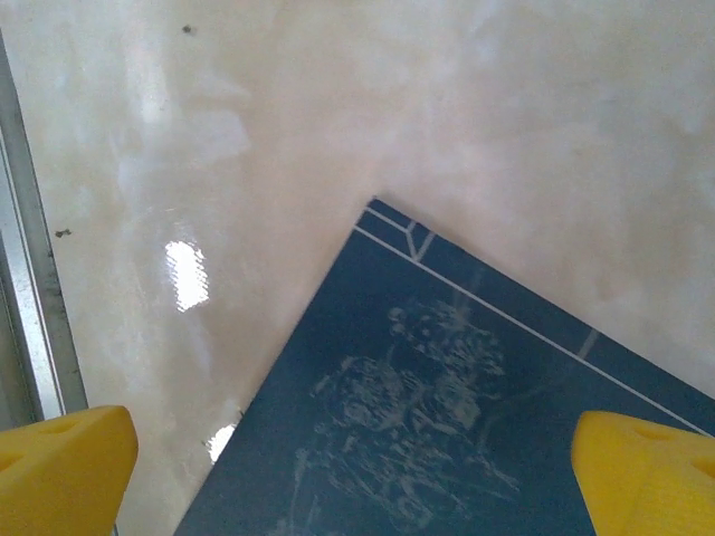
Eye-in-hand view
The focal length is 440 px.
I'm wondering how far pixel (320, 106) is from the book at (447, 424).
Approx. 92 mm
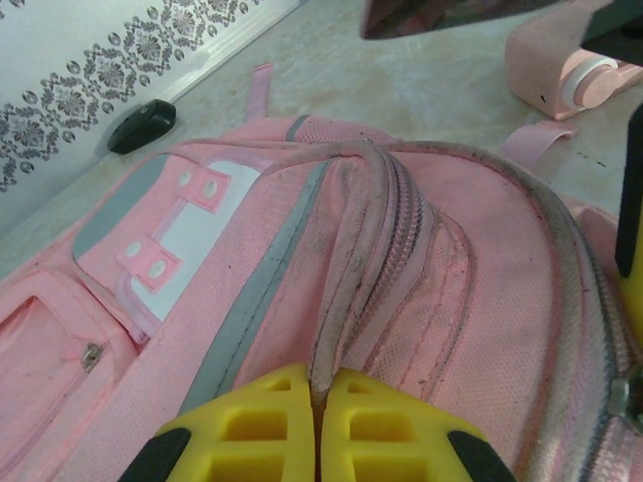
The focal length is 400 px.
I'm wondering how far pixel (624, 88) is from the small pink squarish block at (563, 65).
Approx. 64 mm
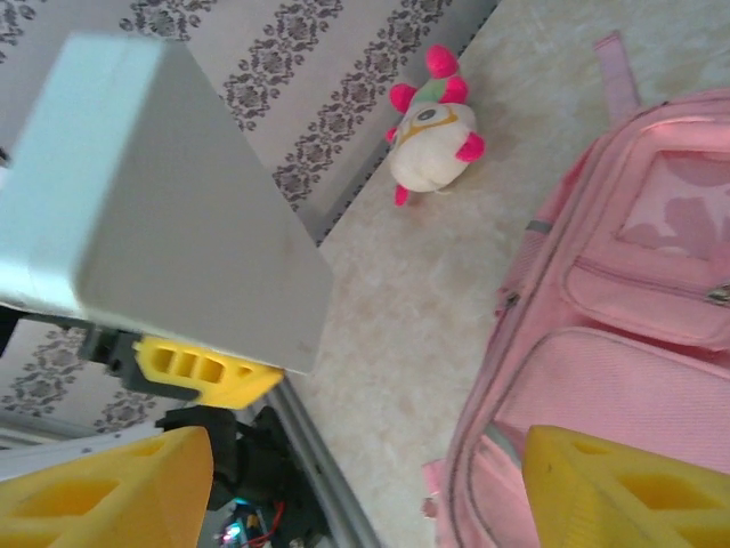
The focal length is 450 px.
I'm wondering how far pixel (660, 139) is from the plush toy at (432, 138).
Approx. 237 mm
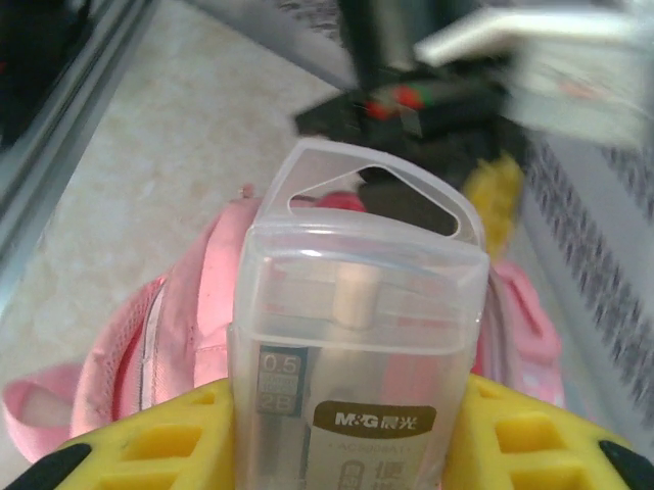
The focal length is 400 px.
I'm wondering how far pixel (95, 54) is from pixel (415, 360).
Approx. 476 mm
